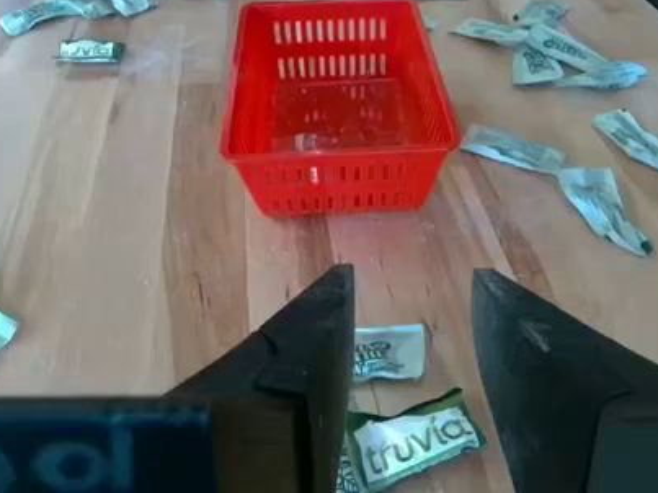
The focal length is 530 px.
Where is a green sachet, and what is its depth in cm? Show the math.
Pixel: (407, 443)
Edges: (350, 457), (464, 408)
Size in pixels = sqrt((464 - 350)^2 + (457 - 408)^2) = 124 px
True size: about 4.9 cm
Distance from the camera = focal length * true size / size in pixels = 530 * 4.9 / 124 = 20.9 cm
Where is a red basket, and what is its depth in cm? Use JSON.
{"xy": [297, 128], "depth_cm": 34.4}
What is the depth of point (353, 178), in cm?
26.4
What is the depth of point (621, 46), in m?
0.416
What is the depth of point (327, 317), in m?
0.081
